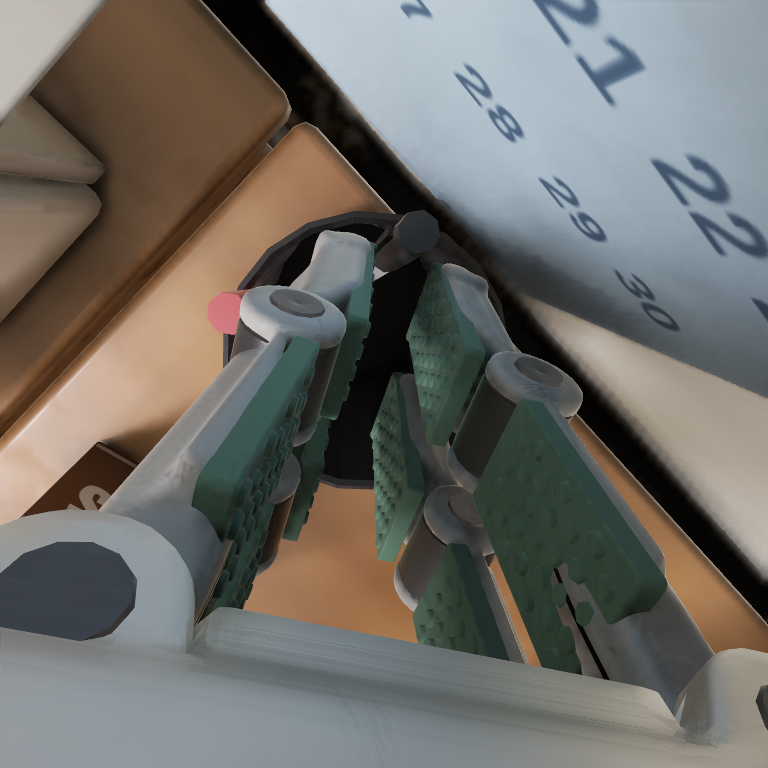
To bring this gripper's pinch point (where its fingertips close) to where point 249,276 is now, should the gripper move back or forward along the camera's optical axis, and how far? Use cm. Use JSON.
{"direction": "forward", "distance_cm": 2.2}

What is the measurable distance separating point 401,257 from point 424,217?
0.57 inches

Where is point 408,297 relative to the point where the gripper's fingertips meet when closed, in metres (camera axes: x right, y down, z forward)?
(0.013, -0.038, 0.134)

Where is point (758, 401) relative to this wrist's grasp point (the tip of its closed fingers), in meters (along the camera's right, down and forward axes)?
(0.087, 0.005, 0.002)

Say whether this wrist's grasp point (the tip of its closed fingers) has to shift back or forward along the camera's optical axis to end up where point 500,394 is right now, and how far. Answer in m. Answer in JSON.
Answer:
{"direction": "back", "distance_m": 0.039}

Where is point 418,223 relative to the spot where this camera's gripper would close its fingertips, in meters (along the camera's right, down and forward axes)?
(0.009, -0.032, -0.009)

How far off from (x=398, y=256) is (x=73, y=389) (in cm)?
20.0

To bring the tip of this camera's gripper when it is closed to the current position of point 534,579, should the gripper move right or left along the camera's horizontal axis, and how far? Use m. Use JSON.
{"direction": "right", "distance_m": 0.021}

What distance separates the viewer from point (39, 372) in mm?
267

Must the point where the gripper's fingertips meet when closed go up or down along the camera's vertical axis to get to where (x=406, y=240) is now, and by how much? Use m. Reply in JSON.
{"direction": "up", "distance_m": 0.029}

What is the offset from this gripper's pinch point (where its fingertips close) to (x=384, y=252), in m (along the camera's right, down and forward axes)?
(0.002, -0.032, 0.015)

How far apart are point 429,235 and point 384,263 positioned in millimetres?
35

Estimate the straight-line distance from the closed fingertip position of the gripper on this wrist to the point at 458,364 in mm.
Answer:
36

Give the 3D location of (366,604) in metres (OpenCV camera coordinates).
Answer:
(-0.009, 0.119, 0.313)

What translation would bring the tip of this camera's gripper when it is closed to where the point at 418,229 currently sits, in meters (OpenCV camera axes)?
(0.009, -0.031, -0.009)

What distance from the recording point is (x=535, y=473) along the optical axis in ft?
0.255

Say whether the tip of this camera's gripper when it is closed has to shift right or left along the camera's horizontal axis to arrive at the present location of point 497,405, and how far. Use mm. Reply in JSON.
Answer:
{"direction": "right", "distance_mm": 20}

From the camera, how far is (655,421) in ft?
0.847

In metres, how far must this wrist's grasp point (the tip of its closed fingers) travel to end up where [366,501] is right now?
0.178

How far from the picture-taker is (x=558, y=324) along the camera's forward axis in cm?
27.0
